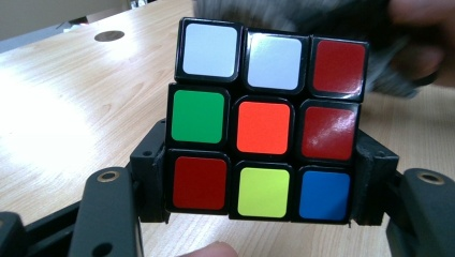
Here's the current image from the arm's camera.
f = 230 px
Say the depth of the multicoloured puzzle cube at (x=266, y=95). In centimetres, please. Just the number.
7.5
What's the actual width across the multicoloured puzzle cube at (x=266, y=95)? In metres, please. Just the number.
0.061
